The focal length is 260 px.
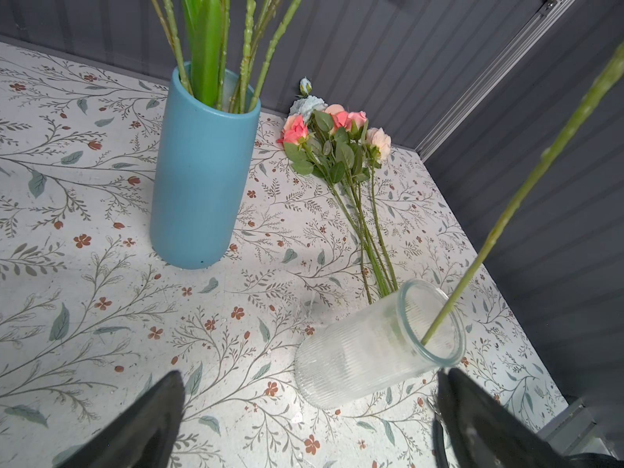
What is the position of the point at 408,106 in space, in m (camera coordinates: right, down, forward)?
(0.281, -0.347, 0.764)

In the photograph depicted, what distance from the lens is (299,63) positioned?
1.938 feet

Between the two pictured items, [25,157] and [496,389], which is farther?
[496,389]

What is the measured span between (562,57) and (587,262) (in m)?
0.446

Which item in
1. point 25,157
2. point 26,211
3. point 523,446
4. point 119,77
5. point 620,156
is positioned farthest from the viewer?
point 620,156

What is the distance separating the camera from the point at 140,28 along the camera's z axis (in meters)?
0.470

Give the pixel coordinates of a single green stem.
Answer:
(546,154)

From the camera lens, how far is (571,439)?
490 mm

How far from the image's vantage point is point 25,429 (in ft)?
0.719

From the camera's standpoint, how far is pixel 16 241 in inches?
11.10

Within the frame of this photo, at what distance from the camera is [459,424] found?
8.2 cm

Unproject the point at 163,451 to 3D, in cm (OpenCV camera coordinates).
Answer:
(-4.6, 6.4, 8.2)

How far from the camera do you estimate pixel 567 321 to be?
1.918 feet

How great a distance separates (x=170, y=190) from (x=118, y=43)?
0.425m

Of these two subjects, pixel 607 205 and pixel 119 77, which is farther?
pixel 607 205

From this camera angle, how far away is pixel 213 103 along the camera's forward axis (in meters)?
0.228

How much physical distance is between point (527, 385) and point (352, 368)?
0.501 metres

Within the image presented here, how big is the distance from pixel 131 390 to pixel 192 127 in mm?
245
